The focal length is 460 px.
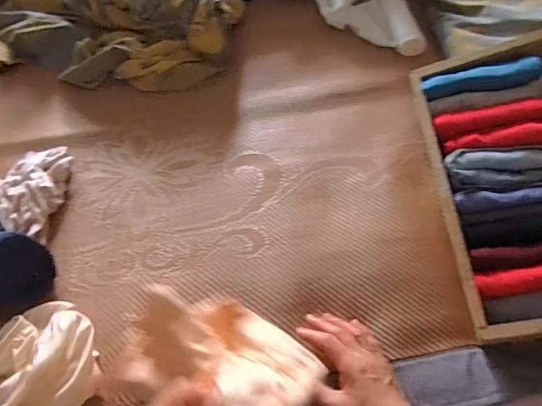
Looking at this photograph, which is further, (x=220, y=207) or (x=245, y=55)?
(x=245, y=55)

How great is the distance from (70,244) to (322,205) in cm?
35.5

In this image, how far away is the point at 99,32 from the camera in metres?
0.844

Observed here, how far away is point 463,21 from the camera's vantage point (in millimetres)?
756

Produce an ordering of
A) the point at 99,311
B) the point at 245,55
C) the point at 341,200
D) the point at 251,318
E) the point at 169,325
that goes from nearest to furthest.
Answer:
the point at 169,325 → the point at 251,318 → the point at 99,311 → the point at 341,200 → the point at 245,55

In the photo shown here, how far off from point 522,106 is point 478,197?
0.426 ft

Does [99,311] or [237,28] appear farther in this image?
[237,28]

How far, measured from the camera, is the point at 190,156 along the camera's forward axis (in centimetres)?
72.1

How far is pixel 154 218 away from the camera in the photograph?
66.1 cm

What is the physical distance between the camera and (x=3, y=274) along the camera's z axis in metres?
0.570

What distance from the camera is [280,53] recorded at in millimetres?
811

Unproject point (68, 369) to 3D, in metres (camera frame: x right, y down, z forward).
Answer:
(-0.227, 0.186, 0.522)

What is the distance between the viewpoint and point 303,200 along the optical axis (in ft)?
2.164

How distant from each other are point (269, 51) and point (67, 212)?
42.8cm

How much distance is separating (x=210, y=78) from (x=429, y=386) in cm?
57.3

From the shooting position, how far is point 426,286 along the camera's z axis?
1.888ft

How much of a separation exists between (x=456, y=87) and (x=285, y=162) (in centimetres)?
25.9

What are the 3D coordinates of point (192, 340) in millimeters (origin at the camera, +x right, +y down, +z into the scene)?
(-79, 139, 469)

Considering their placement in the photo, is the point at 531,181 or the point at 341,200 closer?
the point at 531,181

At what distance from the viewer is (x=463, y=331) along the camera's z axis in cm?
54.9

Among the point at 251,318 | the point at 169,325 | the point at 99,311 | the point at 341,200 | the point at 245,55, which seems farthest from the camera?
the point at 245,55

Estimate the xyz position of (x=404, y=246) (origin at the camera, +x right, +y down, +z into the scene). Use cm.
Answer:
(17.6, 5.8, 60.9)

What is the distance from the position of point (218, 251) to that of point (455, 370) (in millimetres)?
324
